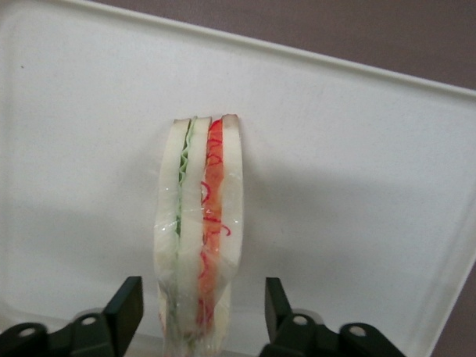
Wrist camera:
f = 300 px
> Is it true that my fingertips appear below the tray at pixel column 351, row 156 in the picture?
yes
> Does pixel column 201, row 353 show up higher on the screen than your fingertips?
no
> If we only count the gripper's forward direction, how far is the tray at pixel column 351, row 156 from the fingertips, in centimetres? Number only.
6.8
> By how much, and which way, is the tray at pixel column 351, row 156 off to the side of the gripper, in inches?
right by 4.0
